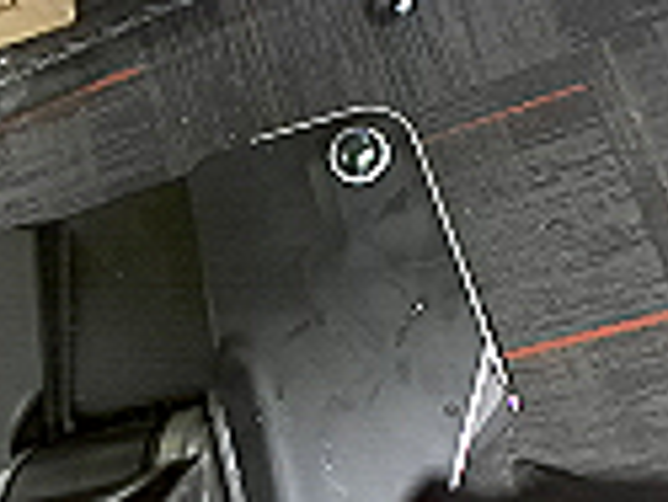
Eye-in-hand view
the spot at 120,376 to the spot at 376,456 straight line (mm) ... 266
camera-to-spot at 216,205 distance (mm) ... 457
farther object (the spot at 376,456 | the spot at 2,371) ... spot at 2,371
farthest of the spot at 120,376 and the spot at 579,157 ... spot at 579,157
